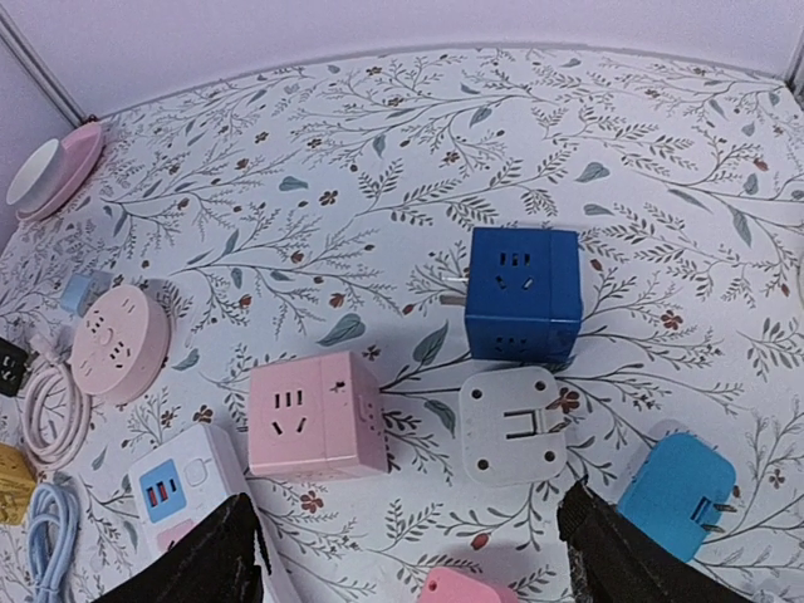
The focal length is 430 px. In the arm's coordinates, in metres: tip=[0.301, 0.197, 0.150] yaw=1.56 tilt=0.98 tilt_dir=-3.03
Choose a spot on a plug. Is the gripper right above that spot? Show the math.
Plug: pixel (676, 496)
Where the gripper would land: (457, 519)
Gap right in the picture ≈ 0.120 m
Gap up in the picture ≈ -0.007 m (as if seen from straight overhead; perspective puts the point's pixel above the landing spot)
Picture right, in the arm's axes = (cos(yaw), sin(yaw)) = (cos(1.56), sin(1.56)) = (0.011, 1.000)
Picture up, in the arm's axes = (-sin(yaw), cos(yaw)) = (-1.000, 0.011)
Move = gap right × picture right + gap up × picture up = 0.120 × (0.011, 1.000) + (-0.007) × (-1.000, 0.011) = (0.008, 0.120) m
Target = tip + move = (0.301, 0.197) + (0.008, 0.120) = (0.309, 0.317) m
Length of the move = √(0.008² + 0.120²) = 0.120 m
Lined up (within 0.02 m)? 0.120 ≥ 0.02, so no
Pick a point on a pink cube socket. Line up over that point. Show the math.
Pink cube socket: pixel (317, 427)
Where the gripper would land: (457, 519)
Gap right in the picture ≈ -0.059 m
Gap up in the picture ≈ 0.043 m
Picture right, in the arm's axes = (cos(yaw), sin(yaw)) = (cos(1.56), sin(1.56)) = (0.011, 1.000)
Picture up, in the arm's axes = (-sin(yaw), cos(yaw)) = (-1.000, 0.011)
Move = gap right × picture right + gap up × picture up = -0.059 × (0.011, 1.000) + 0.043 × (-1.000, 0.011) = (-0.044, -0.059) m
Target = tip + move = (0.301, 0.197) + (-0.044, -0.059) = (0.257, 0.138) m
Length of the move = √((-0.044)² + (-0.059)²) = 0.074 m
Lined up before the move (within 0.02 m)? 0.074 ≥ 0.02, so no
